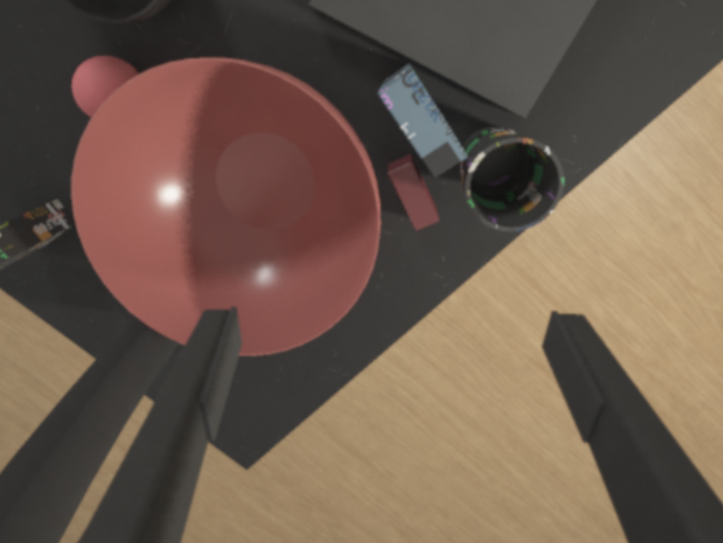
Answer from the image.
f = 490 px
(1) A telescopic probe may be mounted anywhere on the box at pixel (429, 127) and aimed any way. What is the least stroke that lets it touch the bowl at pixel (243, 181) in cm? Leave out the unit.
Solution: 3.2
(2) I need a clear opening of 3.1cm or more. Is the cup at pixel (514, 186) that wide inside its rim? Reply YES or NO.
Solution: YES
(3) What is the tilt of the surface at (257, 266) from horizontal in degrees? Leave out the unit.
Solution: 43
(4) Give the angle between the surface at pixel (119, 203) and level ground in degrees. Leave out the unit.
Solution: 72
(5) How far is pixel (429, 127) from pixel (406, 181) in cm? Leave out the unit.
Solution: 11.2
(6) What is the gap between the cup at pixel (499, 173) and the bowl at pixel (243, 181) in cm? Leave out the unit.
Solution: 6.4
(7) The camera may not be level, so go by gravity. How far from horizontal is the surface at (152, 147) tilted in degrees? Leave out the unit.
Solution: 55
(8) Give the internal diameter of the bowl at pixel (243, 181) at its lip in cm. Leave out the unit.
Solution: 23.0
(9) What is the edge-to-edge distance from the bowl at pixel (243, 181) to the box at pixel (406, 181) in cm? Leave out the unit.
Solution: 2.5
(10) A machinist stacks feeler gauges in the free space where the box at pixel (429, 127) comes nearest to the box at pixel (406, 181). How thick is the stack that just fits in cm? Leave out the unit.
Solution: 1.6
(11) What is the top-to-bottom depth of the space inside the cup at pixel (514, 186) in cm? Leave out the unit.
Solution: 9.6
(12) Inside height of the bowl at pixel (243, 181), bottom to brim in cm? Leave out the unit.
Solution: 11.6
